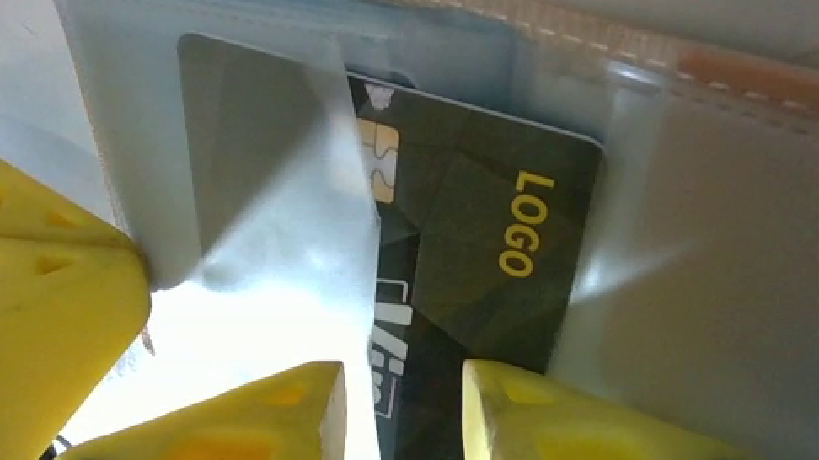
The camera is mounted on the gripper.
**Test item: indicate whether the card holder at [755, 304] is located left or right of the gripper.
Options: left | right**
right

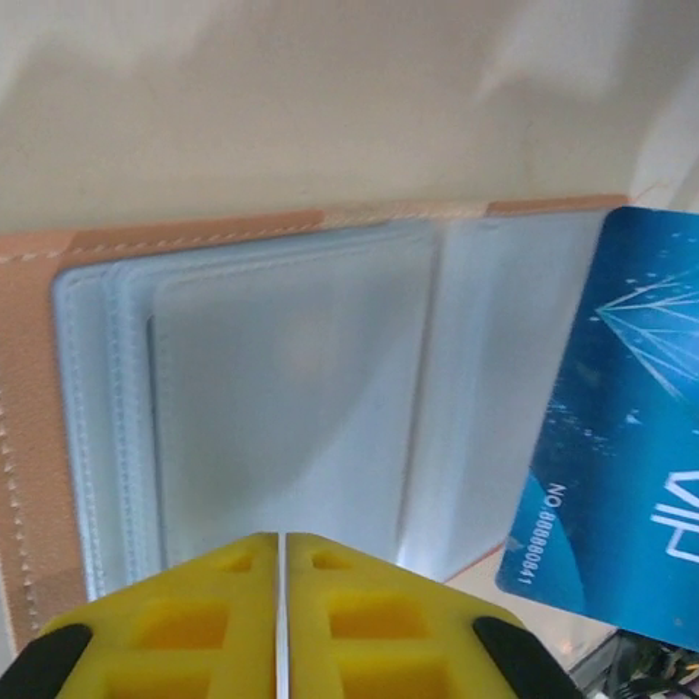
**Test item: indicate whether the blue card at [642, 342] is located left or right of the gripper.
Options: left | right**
right

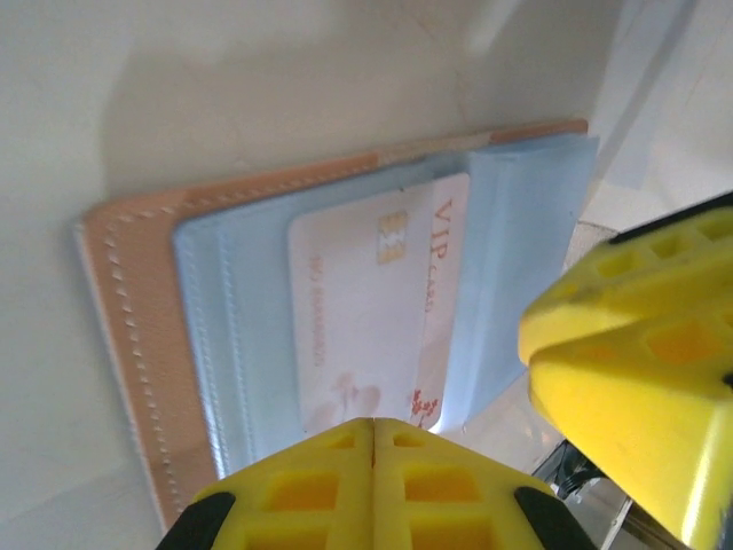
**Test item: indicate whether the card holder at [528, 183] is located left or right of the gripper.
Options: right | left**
right

